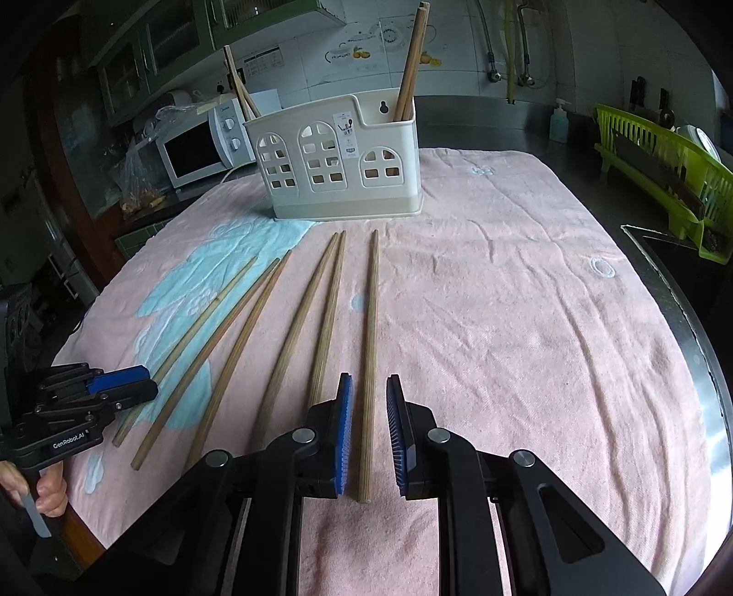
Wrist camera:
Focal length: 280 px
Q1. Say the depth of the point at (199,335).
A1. Maybe 22.3cm.

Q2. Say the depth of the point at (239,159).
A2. Maybe 76.7cm.

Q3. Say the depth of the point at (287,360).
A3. Maybe 18.6cm.

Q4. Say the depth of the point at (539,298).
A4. Maybe 18.8cm.

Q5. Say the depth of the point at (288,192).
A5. Maybe 31.6cm.

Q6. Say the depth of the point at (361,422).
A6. Maybe 14.8cm.

